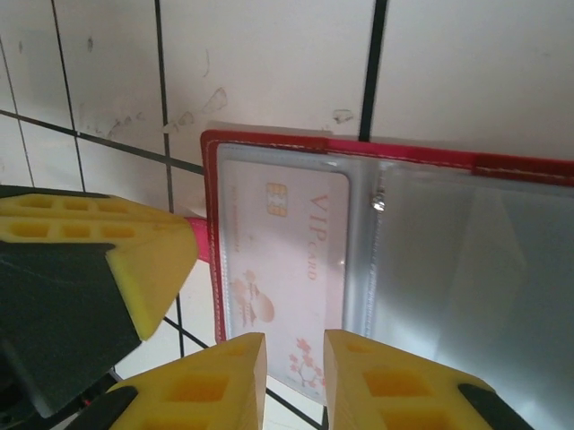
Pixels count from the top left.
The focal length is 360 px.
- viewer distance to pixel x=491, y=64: 8.1 centimeters
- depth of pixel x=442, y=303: 9.9 centimeters
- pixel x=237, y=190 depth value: 13.9 centimeters
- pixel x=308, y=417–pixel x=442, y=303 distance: 9.4 centimeters
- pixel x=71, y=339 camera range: 10.2 centimeters
